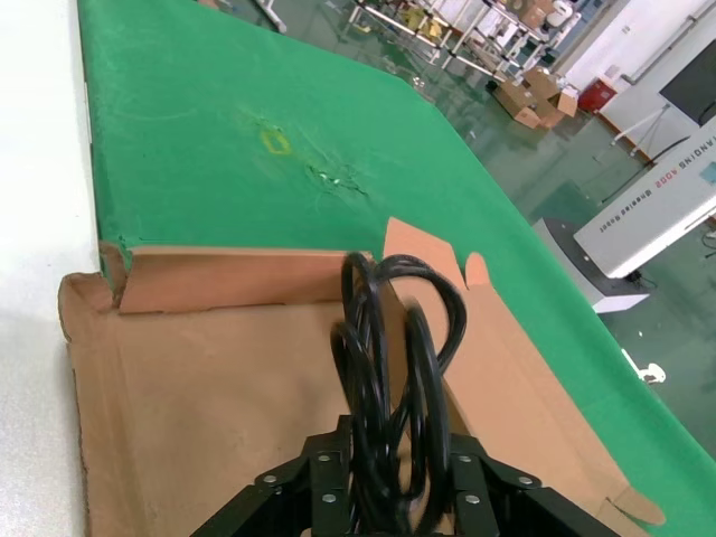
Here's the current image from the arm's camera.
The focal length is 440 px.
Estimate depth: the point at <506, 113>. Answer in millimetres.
Roughly 4394 mm from the viewpoint.
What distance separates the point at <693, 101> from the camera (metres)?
It's about 5.569 m away.
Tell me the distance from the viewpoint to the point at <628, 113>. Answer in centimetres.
Depth: 612.1 cm.
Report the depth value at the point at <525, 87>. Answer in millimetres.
4579 mm, roughly.
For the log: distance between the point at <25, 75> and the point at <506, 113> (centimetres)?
About 462.2 cm, straight-line.
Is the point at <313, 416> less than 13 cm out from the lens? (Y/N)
N
